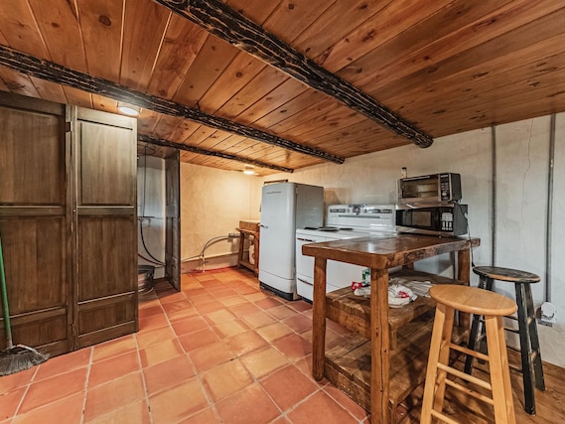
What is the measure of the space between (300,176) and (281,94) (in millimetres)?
2576

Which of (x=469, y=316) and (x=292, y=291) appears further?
(x=292, y=291)

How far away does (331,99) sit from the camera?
5.61 feet

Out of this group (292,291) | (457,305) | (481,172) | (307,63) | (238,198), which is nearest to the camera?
(457,305)

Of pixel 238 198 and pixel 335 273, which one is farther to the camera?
pixel 238 198

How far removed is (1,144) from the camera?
5.40ft

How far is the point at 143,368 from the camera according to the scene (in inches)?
66.8

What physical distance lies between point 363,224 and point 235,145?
1956mm

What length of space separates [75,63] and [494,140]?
10.9 feet

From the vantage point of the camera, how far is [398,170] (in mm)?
2755

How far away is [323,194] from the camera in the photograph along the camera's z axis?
3476mm

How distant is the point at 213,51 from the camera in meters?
1.24

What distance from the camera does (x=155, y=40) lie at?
3.84 ft

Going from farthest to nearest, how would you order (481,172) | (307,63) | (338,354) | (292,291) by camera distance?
1. (292,291)
2. (481,172)
3. (338,354)
4. (307,63)

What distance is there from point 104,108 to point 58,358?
82.8 inches

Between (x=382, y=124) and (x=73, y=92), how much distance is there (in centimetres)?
250

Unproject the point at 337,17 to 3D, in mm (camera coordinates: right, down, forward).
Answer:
(247, -867, 991)

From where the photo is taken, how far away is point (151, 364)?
1.74m

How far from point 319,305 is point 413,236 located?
118cm

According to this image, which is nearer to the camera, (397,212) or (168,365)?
(168,365)

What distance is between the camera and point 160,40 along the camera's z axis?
1.17 meters

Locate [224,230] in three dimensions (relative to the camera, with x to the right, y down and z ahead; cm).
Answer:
(-118, 40, 469)

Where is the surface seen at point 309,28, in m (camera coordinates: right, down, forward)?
(0.13, -0.88, 1.07)
